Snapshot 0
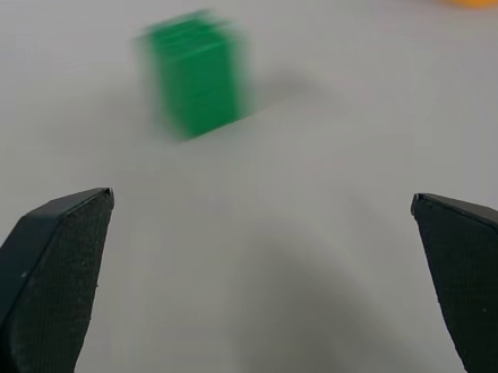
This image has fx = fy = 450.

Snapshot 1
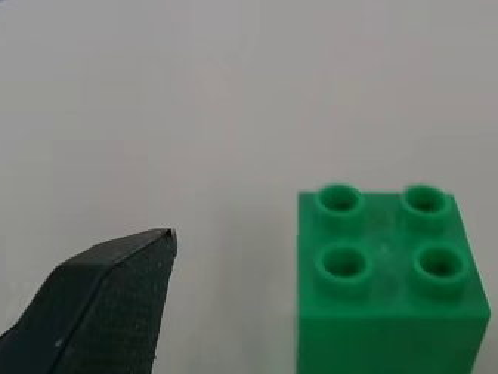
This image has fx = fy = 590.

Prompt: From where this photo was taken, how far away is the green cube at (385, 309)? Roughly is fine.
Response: 90 millimetres.

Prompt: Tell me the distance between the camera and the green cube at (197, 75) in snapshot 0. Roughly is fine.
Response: 173 millimetres.

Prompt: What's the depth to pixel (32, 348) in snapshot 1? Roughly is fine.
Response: 65 millimetres.

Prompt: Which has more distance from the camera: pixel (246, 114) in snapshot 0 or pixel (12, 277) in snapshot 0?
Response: Pixel (246, 114) in snapshot 0.

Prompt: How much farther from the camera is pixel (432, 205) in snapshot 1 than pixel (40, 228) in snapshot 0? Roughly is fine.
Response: 32 millimetres.

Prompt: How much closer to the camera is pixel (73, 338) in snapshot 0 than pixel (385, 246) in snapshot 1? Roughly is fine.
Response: 22 millimetres.

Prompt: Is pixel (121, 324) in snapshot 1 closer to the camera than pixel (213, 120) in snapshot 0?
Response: Yep.

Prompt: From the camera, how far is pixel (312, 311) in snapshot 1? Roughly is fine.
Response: 91 millimetres.

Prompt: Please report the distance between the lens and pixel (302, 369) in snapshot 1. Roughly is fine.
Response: 99 millimetres.

